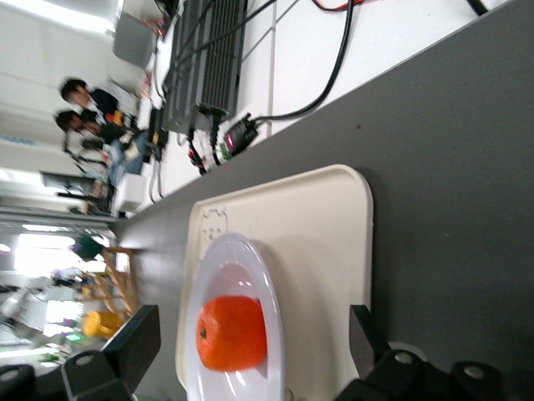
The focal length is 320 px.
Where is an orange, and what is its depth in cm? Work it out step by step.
Position in the image: (230, 326)
Edge pixels: (231, 296), (231, 370)
Size in the image = 370 - 296 = 74 px
True size ≈ 6.4 cm
Distance from the camera = focal length × true size / size in the image = 320 × 6.4 / 74 = 27.7 cm
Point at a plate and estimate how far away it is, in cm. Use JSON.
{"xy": [232, 269], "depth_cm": 36.8}
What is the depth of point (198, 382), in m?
0.425
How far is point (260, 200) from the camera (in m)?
0.355
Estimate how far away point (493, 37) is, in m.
0.167
